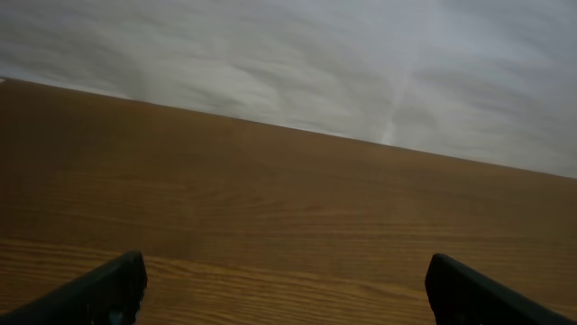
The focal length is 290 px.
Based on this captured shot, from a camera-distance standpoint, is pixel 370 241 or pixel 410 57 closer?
pixel 370 241

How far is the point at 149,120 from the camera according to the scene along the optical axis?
54.7 cm

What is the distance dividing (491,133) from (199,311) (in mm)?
701

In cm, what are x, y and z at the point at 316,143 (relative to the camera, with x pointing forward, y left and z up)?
(60.6, -7.0, 4.2)

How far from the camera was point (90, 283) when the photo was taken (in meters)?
0.075

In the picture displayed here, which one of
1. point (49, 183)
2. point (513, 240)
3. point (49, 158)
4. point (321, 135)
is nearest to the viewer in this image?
point (49, 183)

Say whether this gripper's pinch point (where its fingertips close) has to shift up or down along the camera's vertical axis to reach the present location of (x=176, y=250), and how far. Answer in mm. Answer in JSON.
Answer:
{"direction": "down", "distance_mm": 57}

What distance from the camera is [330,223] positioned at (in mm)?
395

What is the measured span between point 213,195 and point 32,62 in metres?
0.497

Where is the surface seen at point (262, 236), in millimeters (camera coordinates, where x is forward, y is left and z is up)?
(351, 25, -87)

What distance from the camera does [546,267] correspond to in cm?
40.2

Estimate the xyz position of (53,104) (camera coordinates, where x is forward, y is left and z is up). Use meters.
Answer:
(0.531, 0.422, 0.109)

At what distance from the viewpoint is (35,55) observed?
563mm

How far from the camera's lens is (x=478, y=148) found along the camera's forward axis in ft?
2.206

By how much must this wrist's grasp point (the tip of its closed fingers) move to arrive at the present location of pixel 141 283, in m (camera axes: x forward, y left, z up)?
(0.002, 0.048, -0.005)

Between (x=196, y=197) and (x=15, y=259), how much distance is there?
0.183 m

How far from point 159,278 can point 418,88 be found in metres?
0.578

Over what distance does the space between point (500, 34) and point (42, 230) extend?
772 millimetres

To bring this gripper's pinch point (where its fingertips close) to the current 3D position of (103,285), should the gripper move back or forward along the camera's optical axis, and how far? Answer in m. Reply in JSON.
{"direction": "back", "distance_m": 0.018}

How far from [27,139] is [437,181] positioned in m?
0.694

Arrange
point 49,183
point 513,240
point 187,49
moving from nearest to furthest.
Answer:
point 49,183 → point 513,240 → point 187,49

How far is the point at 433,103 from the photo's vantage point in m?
0.617

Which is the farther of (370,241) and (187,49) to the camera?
(187,49)

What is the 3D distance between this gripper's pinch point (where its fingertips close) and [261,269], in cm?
22.6

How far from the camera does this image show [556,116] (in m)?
0.632

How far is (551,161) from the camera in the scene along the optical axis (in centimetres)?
69.2

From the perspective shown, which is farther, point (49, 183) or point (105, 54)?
point (105, 54)
